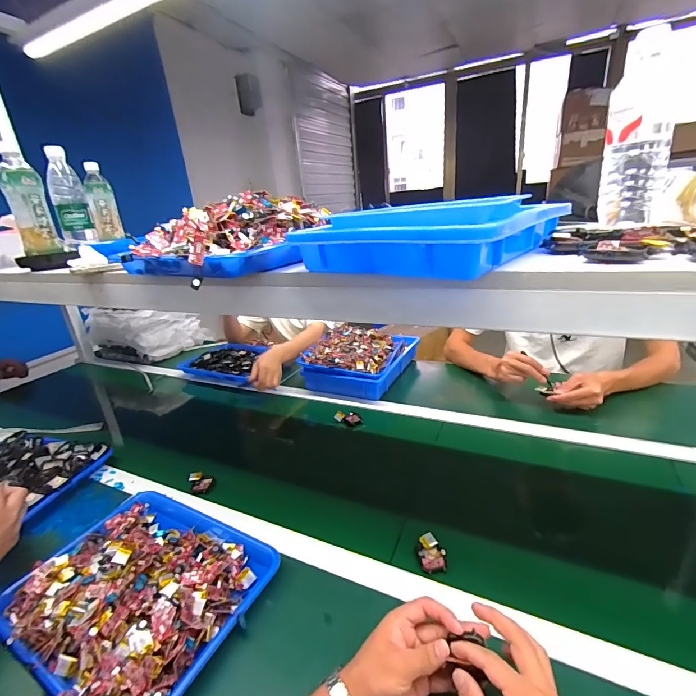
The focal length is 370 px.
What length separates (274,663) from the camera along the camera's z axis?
1.395 ft

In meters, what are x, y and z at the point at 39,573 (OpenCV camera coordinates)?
(-0.428, 0.313, 0.508)

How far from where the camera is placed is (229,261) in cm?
39.0

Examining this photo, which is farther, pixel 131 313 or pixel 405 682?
pixel 131 313

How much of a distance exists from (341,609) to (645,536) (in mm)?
749

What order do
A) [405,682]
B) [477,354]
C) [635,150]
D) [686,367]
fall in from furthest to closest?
[686,367]
[477,354]
[635,150]
[405,682]

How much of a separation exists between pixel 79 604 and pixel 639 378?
3.643 feet

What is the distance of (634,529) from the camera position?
33.28 inches

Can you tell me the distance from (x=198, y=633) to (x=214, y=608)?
0.03 meters

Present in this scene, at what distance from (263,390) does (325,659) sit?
0.66 metres

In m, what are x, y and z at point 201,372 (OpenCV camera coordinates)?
(-0.455, 0.075, 1.150)

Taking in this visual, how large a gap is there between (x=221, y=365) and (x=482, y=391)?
776mm

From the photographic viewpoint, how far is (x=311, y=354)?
40.55 inches

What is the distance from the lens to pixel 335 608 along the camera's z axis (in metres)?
0.47

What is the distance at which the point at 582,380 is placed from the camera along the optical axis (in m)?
0.82

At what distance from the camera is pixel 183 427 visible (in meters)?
1.83

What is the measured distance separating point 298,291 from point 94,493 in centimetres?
61.6

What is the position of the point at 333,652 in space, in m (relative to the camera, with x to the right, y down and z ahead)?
(-0.017, 0.355, 0.431)

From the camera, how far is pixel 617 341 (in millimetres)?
973

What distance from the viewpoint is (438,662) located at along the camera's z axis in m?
0.36

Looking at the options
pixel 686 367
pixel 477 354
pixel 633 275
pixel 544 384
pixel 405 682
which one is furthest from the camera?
pixel 686 367

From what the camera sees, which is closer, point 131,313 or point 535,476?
point 535,476
